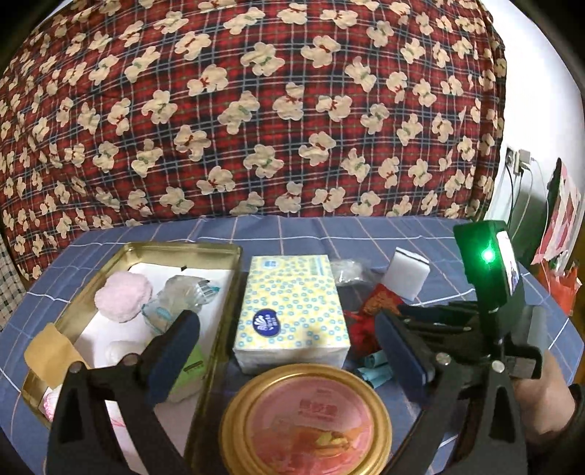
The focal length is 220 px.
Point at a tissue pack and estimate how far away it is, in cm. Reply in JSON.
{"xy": [292, 292], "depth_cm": 20.5}
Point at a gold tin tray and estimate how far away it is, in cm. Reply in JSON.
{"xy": [222, 256], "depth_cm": 29.0}
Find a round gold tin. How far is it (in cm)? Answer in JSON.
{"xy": [306, 420], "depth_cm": 10.8}
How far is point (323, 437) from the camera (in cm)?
9.6
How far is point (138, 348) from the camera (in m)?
0.18
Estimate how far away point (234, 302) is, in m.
0.20
